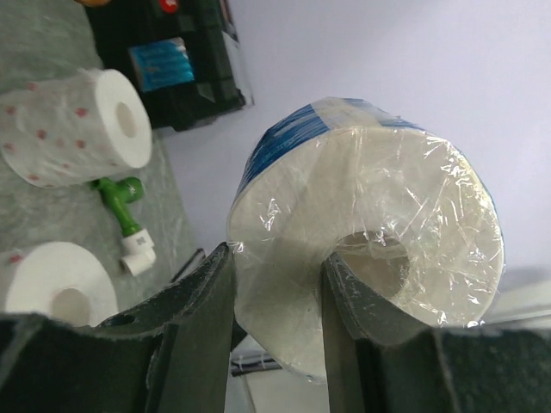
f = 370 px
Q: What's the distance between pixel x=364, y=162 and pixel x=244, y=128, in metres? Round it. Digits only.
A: 0.71
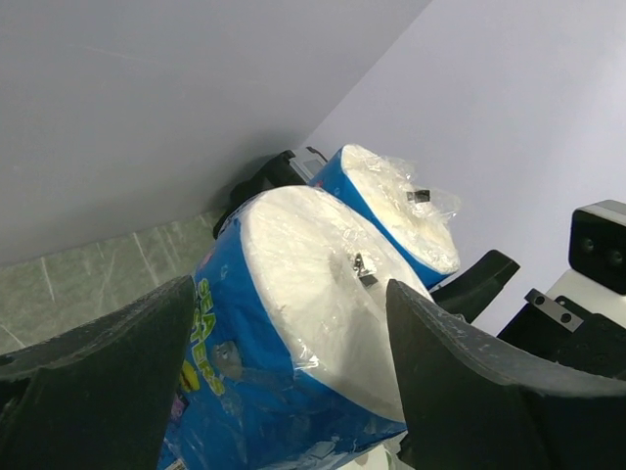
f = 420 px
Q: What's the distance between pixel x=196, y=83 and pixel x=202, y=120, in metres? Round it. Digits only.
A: 0.08
